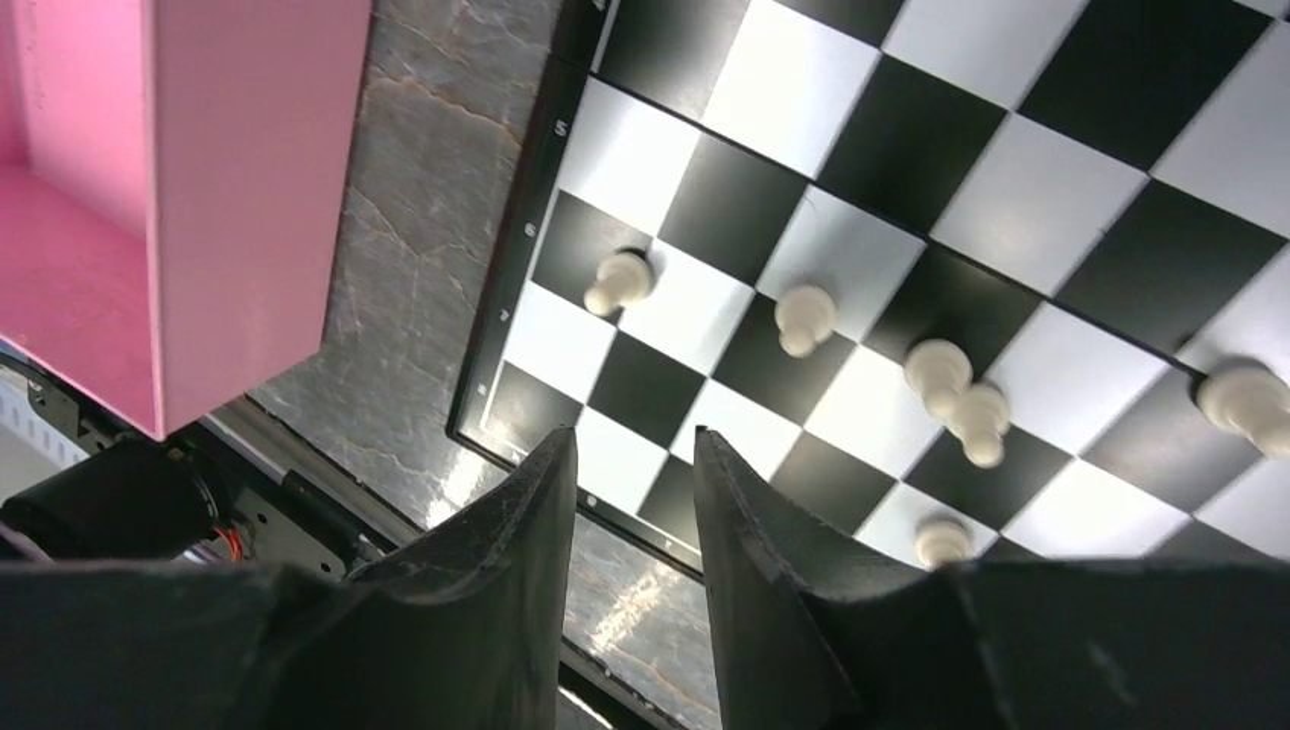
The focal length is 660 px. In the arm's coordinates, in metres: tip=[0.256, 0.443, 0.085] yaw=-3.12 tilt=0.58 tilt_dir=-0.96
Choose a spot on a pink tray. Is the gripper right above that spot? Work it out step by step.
Pink tray: pixel (177, 99)
Going straight down, the gripper lands at: (695, 357)
Gap right in the image ≈ -0.115 m
Gap up in the image ≈ 0.073 m
Image right, in the arm's axes = (cos(yaw), sin(yaw)) = (cos(-3.12), sin(-3.12)) = (-1.000, -0.022)
Image up, in the arm's axes = (-sin(yaw), cos(yaw)) = (0.022, -1.000)
Move = gap right · image right + gap up · image up = -0.115 · (-1.000, -0.022) + 0.073 · (0.022, -1.000) = (0.117, -0.070) m
New position = tip + move = (0.256, 0.443) + (0.117, -0.070) = (0.373, 0.373) m
Length of the move = √(0.117² + (-0.070)²) = 0.136 m
Lined up (within 0.02 m)? 0.136 ≥ 0.02, so no
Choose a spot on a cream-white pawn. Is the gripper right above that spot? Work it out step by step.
Cream-white pawn: pixel (1243, 399)
Going straight down, the gripper lands at: (695, 357)
Gap right in the image ≈ 0.127 m
Gap up in the image ≈ 0.010 m, after correcting for the viewing angle (in raw pixels, the point is below the landing spot)
Image right, in the arm's axes = (cos(yaw), sin(yaw)) = (cos(-3.12), sin(-3.12)) = (-1.000, -0.022)
Image up, in the arm's axes = (-sin(yaw), cos(yaw)) = (0.022, -1.000)
Move = gap right · image right + gap up · image up = 0.127 · (-1.000, -0.022) + 0.010 · (0.022, -1.000) = (-0.127, -0.013) m
New position = tip + move = (0.256, 0.443) + (-0.127, -0.013) = (0.129, 0.430) m
Length of the move = √((-0.127)² + (-0.013)²) = 0.128 m
Lined up (within 0.02 m)? 0.128 ≥ 0.02, so no
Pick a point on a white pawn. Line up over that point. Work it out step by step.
White pawn: pixel (803, 311)
Going straight down, the gripper lands at: (695, 357)
Gap right in the image ≈ 0.030 m
Gap up in the image ≈ 0.020 m
Image right, in the arm's axes = (cos(yaw), sin(yaw)) = (cos(-3.12), sin(-3.12)) = (-1.000, -0.022)
Image up, in the arm's axes = (-sin(yaw), cos(yaw)) = (0.022, -1.000)
Move = gap right · image right + gap up · image up = 0.030 · (-1.000, -0.022) + 0.020 · (0.022, -1.000) = (-0.030, -0.021) m
New position = tip + move = (0.256, 0.443) + (-0.030, -0.021) = (0.226, 0.422) m
Length of the move = √((-0.030)² + (-0.021)²) = 0.037 m
Lined up to begin with (within 0.02 m)? 0.037 ≥ 0.02, so no
